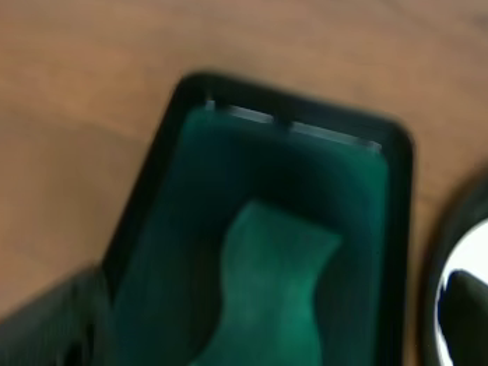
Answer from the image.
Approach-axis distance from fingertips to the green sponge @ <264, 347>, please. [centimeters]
It's 11.8 centimeters.
